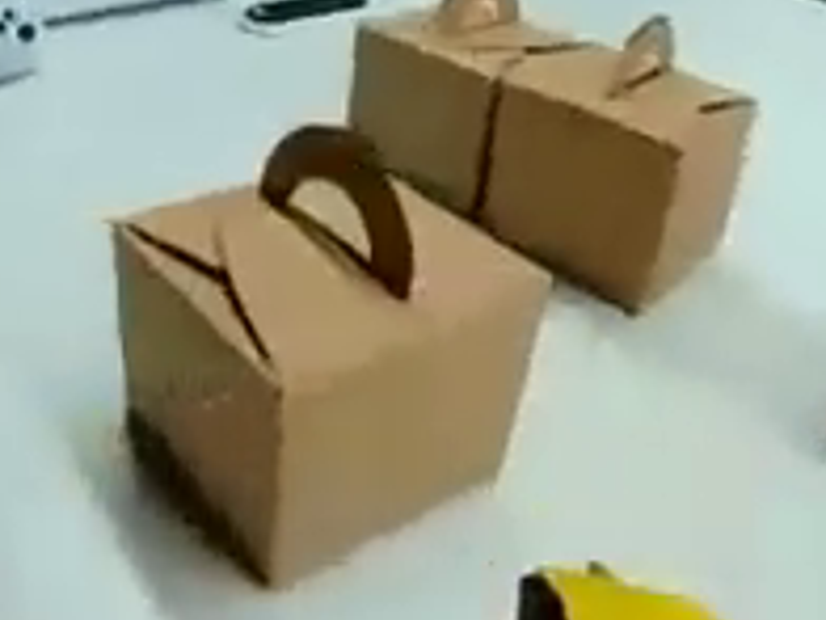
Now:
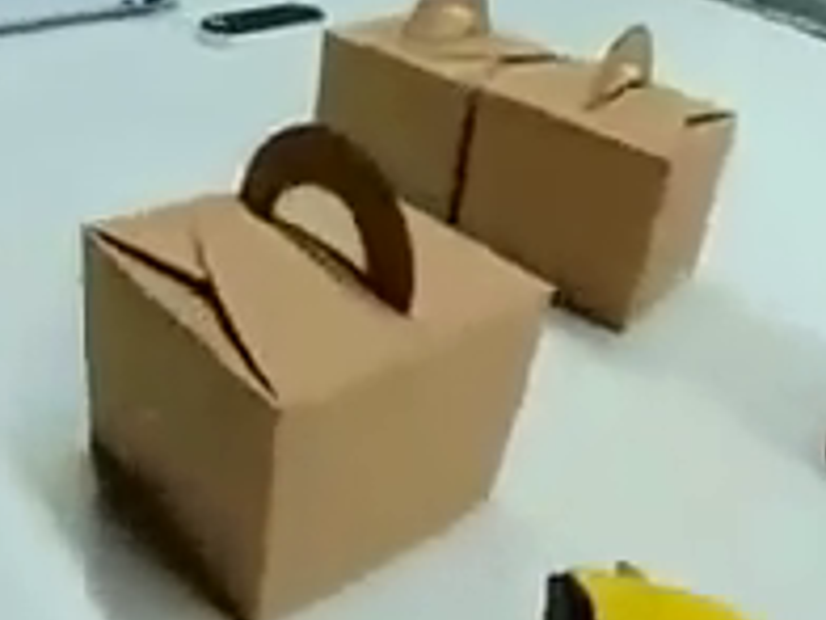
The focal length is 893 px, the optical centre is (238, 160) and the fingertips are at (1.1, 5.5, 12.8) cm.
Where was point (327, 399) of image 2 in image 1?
[327, 384]
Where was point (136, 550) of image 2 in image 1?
[167, 515]
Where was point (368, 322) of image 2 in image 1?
[370, 310]
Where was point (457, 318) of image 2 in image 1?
[455, 307]
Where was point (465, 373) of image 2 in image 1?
[464, 359]
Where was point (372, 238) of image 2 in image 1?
[376, 230]
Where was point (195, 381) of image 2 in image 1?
[213, 363]
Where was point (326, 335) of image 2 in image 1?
[329, 324]
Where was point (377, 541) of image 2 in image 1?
[387, 513]
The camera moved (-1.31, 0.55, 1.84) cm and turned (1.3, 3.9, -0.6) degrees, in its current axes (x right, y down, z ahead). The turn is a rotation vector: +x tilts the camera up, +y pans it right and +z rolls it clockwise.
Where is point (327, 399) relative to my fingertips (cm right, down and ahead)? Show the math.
Same point in image 1: (327, 384)
Lens distortion: small
With the camera's turn undone = (327, 384) rotated by (-1.3, -3.9, 0.6) degrees = (264, 405)
Shift in x = 264 - 327 = -63 px
Pixels from centre = 264 - 238 = 26 px
Depth = (focal length * move right - pixels from centre * move ahead) / shift = (893 * (-1.31) - 26 * 1.84) / (-63) = (-1169.83 - 47.84) / (-63) = -1217.67 / (-63) = 19.3 cm
Right of the camera = (x - centre x) * depth / focal length = (327 - 238) * 19.3 / 893 = 1.9 cm
Down from the camera = (y - centre y) * depth / focal length = (399 - 160) * 19.3 / 893 = 5.2 cm
From the fingertips = (right, down, depth) - fingertips = (1.9, 5.2, 19.3) - (1.1, 5.5, 12.8) = (0.8, -0.3, 6.5) cm
Would closing now pinch that exact spot? no
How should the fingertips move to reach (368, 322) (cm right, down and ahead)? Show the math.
Same point in image 1: (370, 310)
Lens distortion: small
With the camera's turn undone = (370, 310) rotated by (-1.3, -3.9, 0.6) degrees = (307, 331)
Shift in x = 307 - 368 = -61 px
Pixels from centre = 307 - 238 = 69 px
Depth = (focal length * move right - pixels from centre * move ahead) / shift = (893 * (-1.31) - 69 * 1.84) / (-61) = (-1169.83 - 126.96) / (-61) = -1296.79 / (-61) = 21.3 cm
Right of the camera = (x - centre x) * depth / focal length = (368 - 238) * 21.3 / 893 = 3.1 cm
Down from the camera = (y - centre y) * depth / focal length = (322 - 160) * 21.3 / 893 = 3.9 cm
From the fingertips = (right, down, depth) - fingertips = (3.1, 3.9, 21.3) - (1.1, 5.5, 12.8) = (2.0, -1.6, 8.5) cm
Would closing now pinch that exact spot? no
